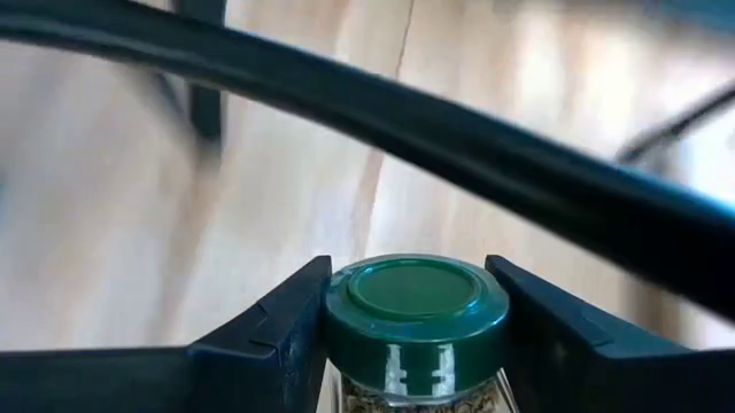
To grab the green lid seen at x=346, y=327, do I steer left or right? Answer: Left.
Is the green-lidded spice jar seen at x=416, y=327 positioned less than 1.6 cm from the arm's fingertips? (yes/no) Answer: No.
